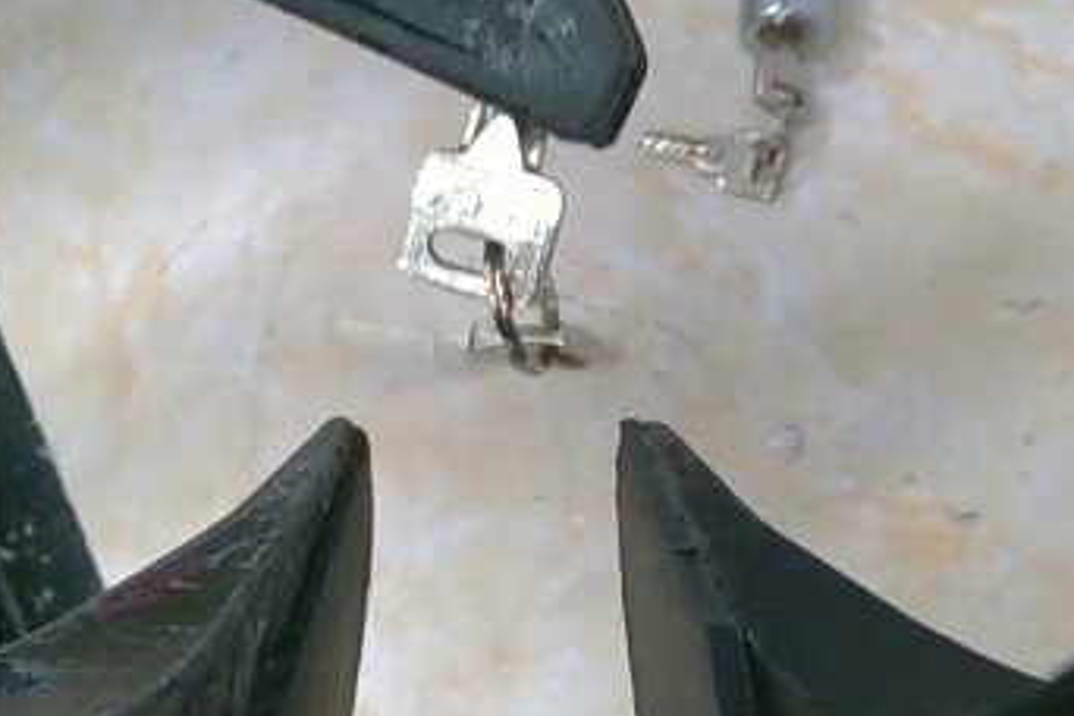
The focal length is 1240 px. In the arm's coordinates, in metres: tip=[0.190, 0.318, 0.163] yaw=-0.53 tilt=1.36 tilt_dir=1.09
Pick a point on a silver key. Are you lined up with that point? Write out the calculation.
Silver key: pixel (482, 193)
Where the gripper would land if it went straight down: (645, 671)
Gap right in the picture ≈ 0.001 m
Gap up in the picture ≈ 0.024 m
Picture right, in the arm's axes = (cos(yaw), sin(yaw)) = (cos(-0.53), sin(-0.53)) = (0.863, -0.506)
Picture up, in the arm's axes = (-sin(yaw), cos(yaw)) = (0.506, 0.863)
Move = gap right * picture right + gap up * picture up = 0.001 * (0.863, -0.506) + 0.024 * (0.506, 0.863) = (0.013, 0.020) m
New position = tip + move = (0.190, 0.318) + (0.013, 0.020) = (0.203, 0.338) m
Distance to move = sqrt(0.013^2 + 0.020^2) = 0.024 m
Lined up (within 0.02 m)? 0.024 >= 0.02, so no
